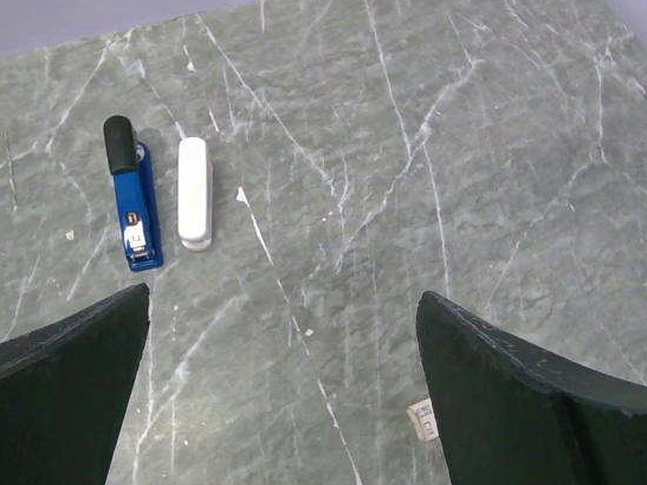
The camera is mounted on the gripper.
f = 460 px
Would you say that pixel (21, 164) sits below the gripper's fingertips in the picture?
No.

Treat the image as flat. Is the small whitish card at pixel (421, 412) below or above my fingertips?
In the image, the small whitish card at pixel (421, 412) is below the fingertips.

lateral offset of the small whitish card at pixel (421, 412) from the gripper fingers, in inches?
Best guess: 4.3 in right.

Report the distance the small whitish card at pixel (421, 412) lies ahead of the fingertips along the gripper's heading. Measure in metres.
Around 0.060 m forward.

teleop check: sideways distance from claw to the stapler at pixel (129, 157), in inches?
Close to 6.3 in left.

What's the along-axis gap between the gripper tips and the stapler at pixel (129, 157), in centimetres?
26.1 cm in the pointing direction.

